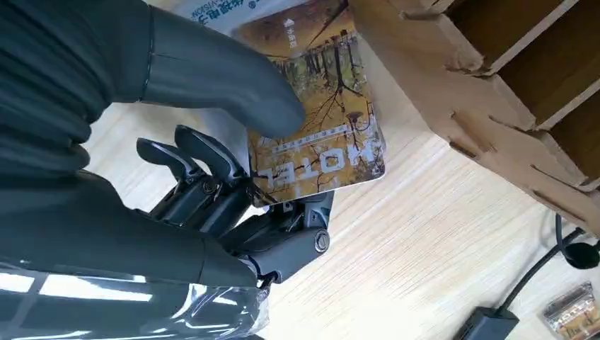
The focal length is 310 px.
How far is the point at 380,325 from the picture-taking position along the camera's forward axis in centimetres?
31.0

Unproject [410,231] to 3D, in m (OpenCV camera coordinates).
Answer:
(0.092, 0.049, 0.256)

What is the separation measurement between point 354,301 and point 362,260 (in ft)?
0.168

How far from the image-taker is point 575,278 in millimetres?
337

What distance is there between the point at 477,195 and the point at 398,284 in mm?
107

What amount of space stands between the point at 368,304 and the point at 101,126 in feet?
0.875

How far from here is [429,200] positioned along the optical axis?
24.4 cm

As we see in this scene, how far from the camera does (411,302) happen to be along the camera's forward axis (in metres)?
0.303

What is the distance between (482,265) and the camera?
0.297 meters

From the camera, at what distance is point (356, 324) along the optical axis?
0.302 meters

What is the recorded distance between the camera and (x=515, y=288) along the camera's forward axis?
313 millimetres

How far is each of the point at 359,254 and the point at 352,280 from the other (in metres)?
0.031

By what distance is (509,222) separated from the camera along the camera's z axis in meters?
0.276

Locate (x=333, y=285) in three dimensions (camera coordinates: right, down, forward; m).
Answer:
(0.029, 0.099, 0.269)

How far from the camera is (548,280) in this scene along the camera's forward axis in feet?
1.083

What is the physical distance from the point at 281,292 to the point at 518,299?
27.1 centimetres

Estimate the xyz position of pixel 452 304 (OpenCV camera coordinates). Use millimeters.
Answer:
(158, 138, 317)

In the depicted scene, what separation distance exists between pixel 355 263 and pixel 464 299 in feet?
0.481
